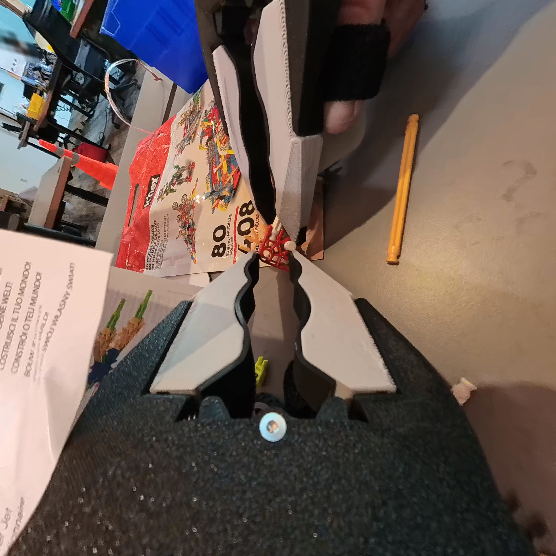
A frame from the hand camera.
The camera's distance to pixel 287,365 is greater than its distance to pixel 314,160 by 4.3 cm.
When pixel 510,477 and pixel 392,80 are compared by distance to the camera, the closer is pixel 510,477.
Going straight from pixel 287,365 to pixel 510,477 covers 10.7 cm.
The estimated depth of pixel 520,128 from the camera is 10.9 cm.
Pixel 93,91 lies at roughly 287.6 cm from the camera.
